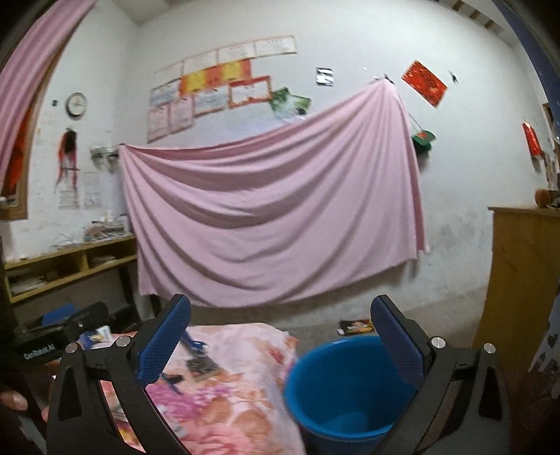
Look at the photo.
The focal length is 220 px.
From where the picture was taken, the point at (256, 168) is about 112.2 cm away.
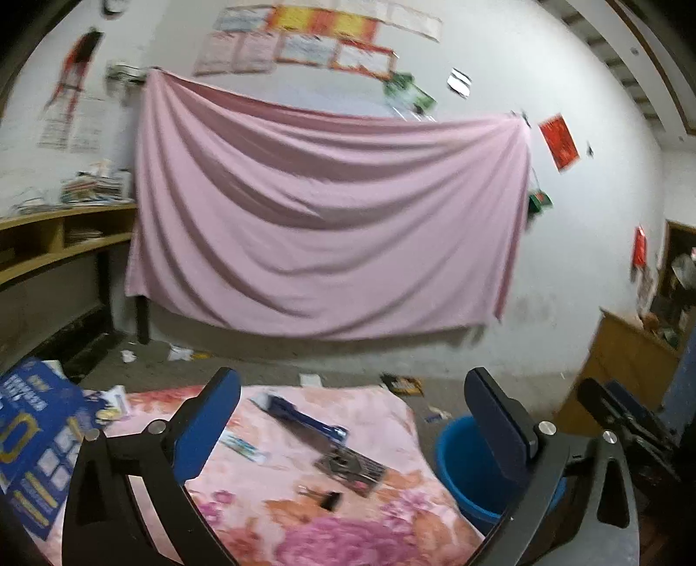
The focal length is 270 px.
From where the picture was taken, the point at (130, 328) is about 106.0 cm away.
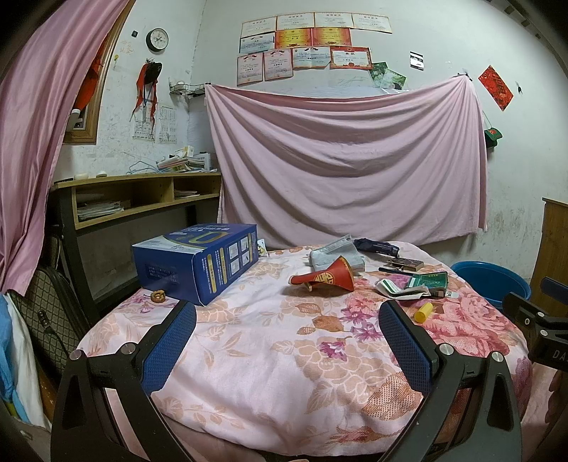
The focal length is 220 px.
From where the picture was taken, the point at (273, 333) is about 20.5 cm away.
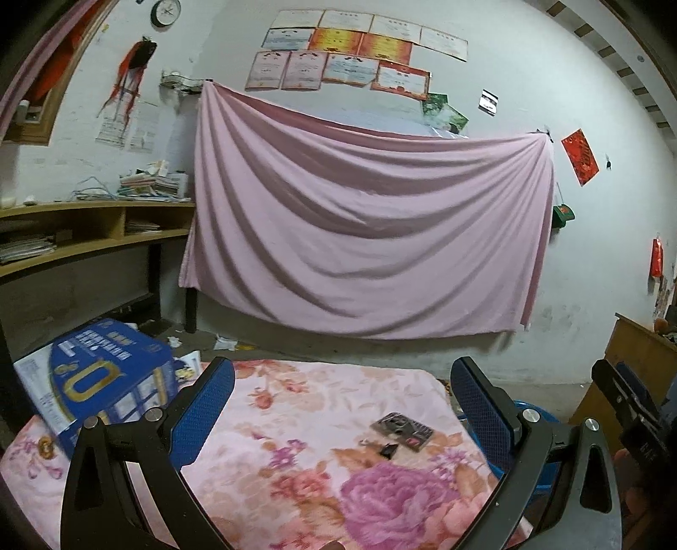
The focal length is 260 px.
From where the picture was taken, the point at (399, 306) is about 113.5 cm away.
